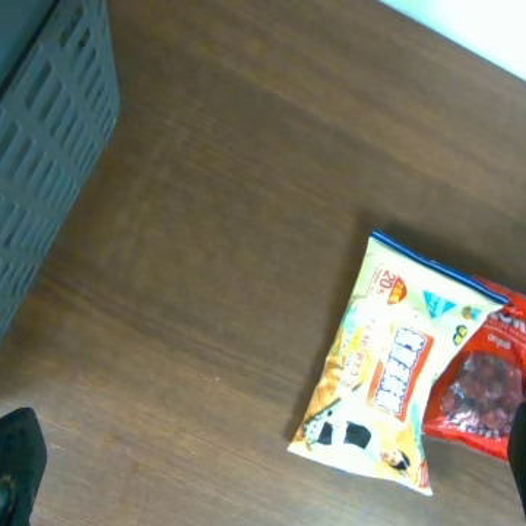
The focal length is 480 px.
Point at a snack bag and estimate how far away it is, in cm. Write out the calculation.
Location: (420, 306)
Edge pixels: (358, 474), (439, 264)
Size in pixels = sqrt((439 - 358)^2 + (474 - 264)^2) = 225 px
Actual size: about 20.5 cm
Depth = focal length * actual size / size in pixels = 480 * 20.5 / 225 = 43.7 cm
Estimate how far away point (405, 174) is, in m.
0.492
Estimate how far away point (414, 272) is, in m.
0.439
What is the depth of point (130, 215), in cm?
45.2
